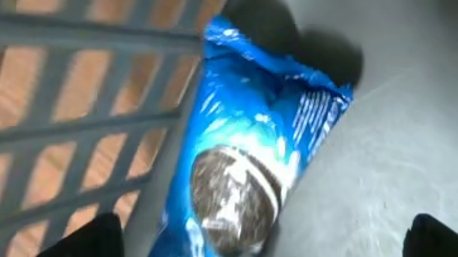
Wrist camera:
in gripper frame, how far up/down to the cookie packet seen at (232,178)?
The up/down offset of the cookie packet seen at (232,178) from the tool axis, in the gripper's own frame, is 0.028 m down.

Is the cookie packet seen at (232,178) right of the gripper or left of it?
In this image, the cookie packet seen at (232,178) sits on the gripper's left.

